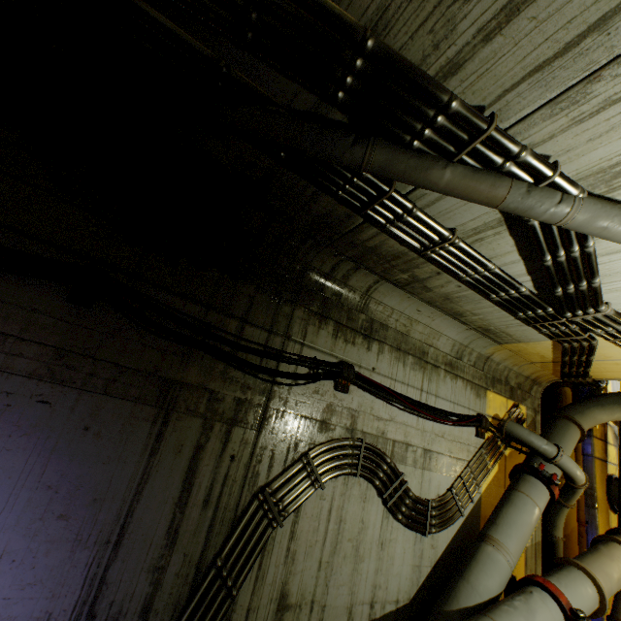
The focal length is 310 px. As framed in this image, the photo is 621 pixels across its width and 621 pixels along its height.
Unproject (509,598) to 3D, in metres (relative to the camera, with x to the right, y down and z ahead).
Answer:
(2.38, 3.43, 3.71)

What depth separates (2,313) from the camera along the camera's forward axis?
2.56 metres

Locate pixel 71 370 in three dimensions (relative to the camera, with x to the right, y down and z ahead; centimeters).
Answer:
(-210, 52, 272)

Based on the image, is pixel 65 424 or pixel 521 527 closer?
pixel 65 424

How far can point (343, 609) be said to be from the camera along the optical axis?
3580mm

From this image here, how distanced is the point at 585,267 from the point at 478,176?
64.4 inches

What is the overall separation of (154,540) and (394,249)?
3.73 metres

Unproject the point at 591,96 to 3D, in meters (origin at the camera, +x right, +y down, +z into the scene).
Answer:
(1.58, -1.20, 1.75)

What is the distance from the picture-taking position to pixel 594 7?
143 cm

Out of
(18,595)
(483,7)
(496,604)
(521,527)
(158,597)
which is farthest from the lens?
(521,527)

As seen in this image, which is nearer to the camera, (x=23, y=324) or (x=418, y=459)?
(x=23, y=324)

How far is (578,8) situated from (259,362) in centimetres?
347

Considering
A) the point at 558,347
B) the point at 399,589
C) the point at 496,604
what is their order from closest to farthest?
the point at 496,604, the point at 399,589, the point at 558,347

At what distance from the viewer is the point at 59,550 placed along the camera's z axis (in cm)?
248

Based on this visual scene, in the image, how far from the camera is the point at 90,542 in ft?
8.48

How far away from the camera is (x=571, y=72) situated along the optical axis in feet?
5.47

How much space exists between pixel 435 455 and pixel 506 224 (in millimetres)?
3571

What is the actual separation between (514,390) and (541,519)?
2512 millimetres

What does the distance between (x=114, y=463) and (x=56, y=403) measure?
2.36 feet

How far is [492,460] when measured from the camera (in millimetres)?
5332

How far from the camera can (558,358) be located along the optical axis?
17.6ft

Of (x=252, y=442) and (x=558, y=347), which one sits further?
(x=558, y=347)

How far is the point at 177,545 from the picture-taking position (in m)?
2.88
